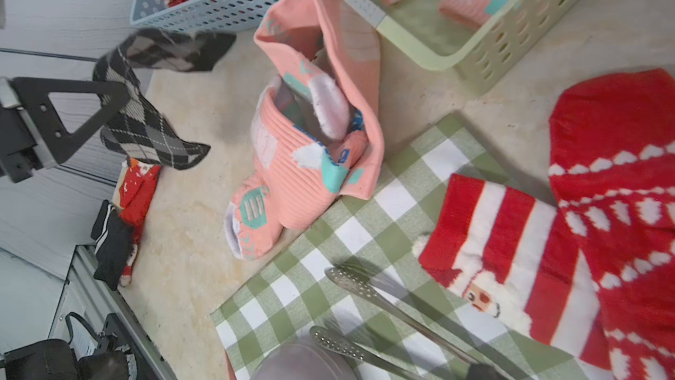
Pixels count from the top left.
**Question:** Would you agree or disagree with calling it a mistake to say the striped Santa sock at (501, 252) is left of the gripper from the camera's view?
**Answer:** Agree

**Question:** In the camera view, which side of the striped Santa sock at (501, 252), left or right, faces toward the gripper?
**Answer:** Left

